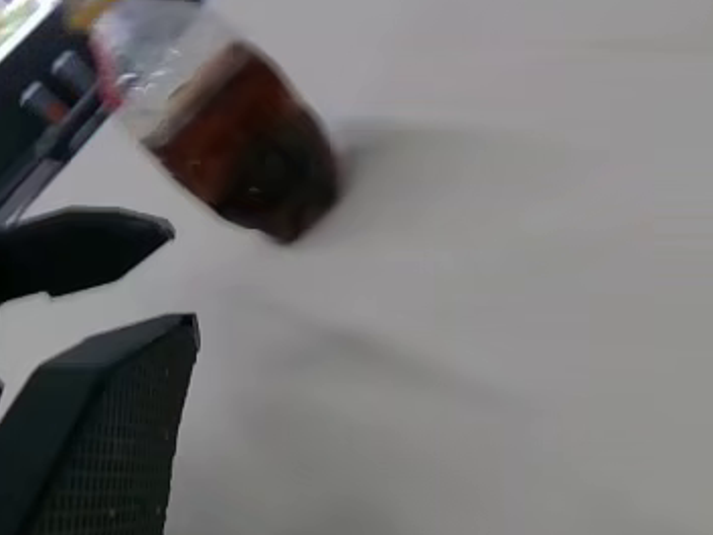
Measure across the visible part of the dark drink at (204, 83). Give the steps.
Physical size: about 6.4 cm
Endpoints: (143, 145), (246, 42)
Size in the image = sqrt((246 - 143)^2 + (145 - 42)^2) = 146 px
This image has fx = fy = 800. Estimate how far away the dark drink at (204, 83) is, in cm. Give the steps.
Depth = focal length * physical size / size in the image = 800 * 6.4 / 146 = 35.1 cm
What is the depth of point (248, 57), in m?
0.351
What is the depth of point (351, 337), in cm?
33.3
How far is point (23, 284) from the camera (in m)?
0.257
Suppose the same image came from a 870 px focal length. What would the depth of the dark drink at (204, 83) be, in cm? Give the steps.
Depth = focal length * physical size / size in the image = 870 * 6.4 / 146 = 38.1 cm
